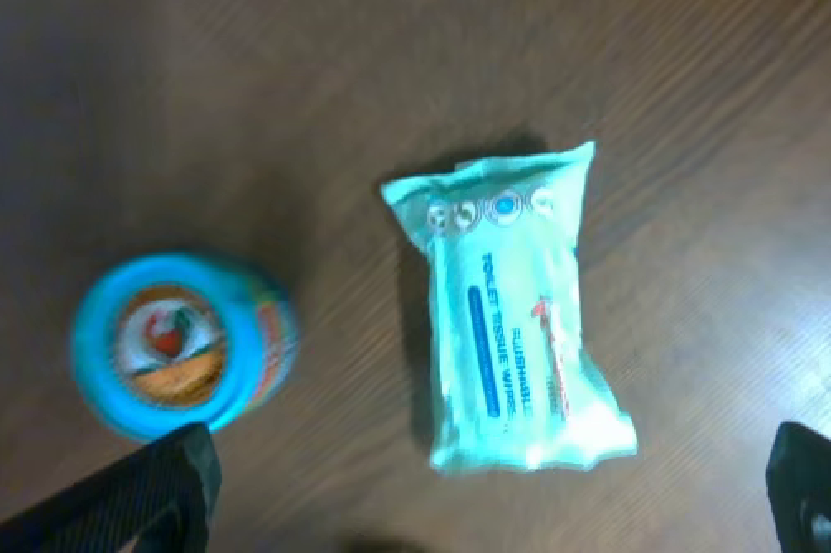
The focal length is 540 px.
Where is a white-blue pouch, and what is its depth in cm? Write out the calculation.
Location: (527, 414)
Opposite edges: (486, 158), (532, 469)
Apparent size = √((532 - 486)² + (469 - 158)²) = 314 px
Real size ≈ 12.0 cm
Depth = focal length × real size / apparent size = 540 × 12.0 / 314 = 20.6 cm
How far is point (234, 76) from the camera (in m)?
0.235
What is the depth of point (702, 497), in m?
0.230
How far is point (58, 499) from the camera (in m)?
0.067
